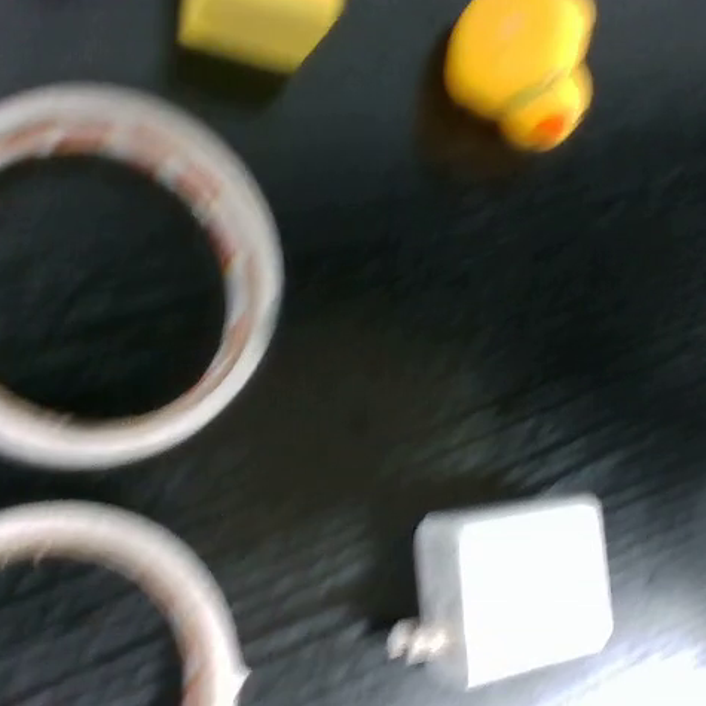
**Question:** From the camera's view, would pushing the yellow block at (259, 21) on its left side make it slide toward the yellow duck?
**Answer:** yes

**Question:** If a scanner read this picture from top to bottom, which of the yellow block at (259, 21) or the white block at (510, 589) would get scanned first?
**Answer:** the yellow block

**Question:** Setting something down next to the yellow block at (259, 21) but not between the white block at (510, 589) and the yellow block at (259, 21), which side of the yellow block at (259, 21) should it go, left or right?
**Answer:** left

